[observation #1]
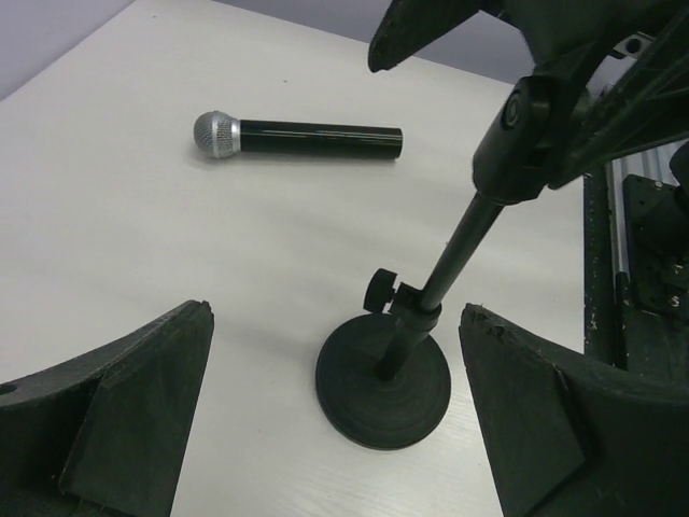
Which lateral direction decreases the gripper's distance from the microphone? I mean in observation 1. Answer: left
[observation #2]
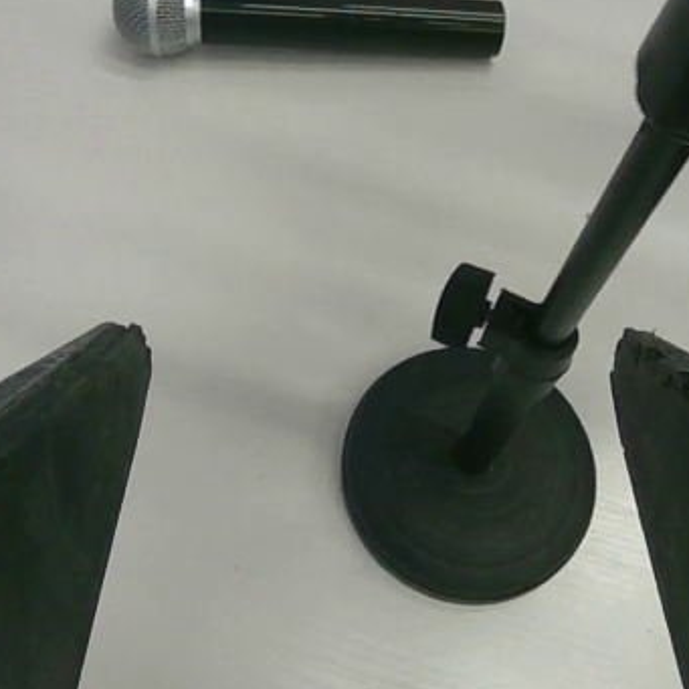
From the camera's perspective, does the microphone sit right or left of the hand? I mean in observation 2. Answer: left
